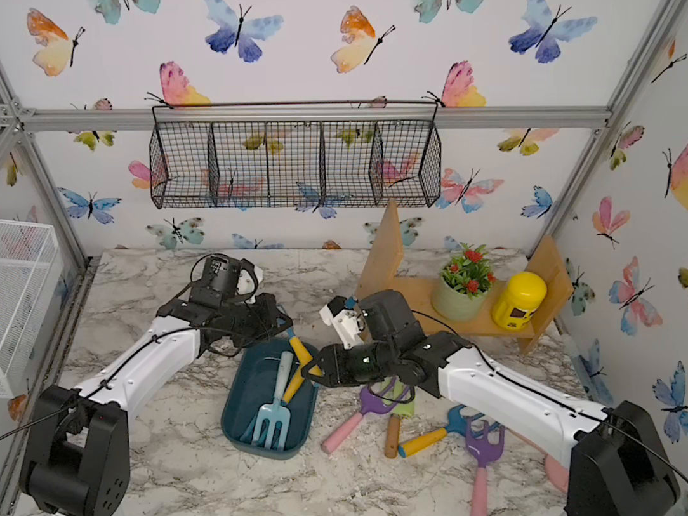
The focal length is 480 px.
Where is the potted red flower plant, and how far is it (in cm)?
(470, 261), 90.1 cm
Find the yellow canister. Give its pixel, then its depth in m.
(523, 292), 0.921 m
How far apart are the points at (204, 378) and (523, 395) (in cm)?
65.6
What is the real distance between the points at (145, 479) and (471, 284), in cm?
71.6
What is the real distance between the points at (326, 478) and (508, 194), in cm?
77.5
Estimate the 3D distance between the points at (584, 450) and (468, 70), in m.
0.751
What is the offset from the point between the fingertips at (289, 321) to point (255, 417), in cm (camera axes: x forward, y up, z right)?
5.9, -19.2, -6.7
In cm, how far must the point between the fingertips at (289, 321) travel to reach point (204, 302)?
21.7
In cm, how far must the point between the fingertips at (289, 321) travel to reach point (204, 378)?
25.7
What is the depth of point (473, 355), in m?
0.602
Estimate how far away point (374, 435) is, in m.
0.933
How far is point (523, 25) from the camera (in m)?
0.851
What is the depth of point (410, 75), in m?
0.921
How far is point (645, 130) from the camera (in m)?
0.900
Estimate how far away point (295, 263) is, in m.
1.221
